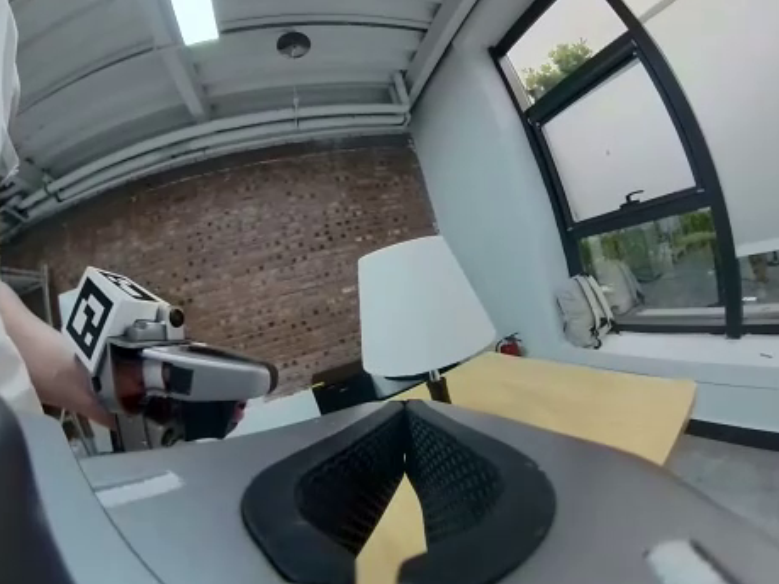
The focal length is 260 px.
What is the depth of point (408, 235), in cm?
240.5
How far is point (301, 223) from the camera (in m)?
2.085
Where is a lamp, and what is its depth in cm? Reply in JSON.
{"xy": [423, 316], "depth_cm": 32.2}
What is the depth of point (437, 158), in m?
2.229
